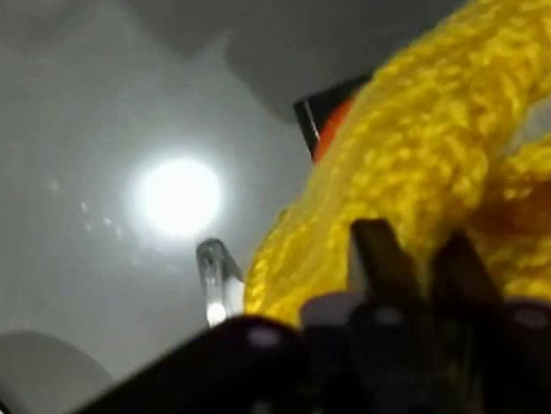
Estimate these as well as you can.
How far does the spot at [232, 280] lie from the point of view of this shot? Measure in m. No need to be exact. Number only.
0.63

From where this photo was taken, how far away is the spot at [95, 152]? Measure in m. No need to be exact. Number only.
0.65

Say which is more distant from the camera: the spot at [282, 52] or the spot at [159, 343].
spot at [159, 343]

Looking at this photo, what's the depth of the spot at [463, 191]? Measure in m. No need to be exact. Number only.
0.17

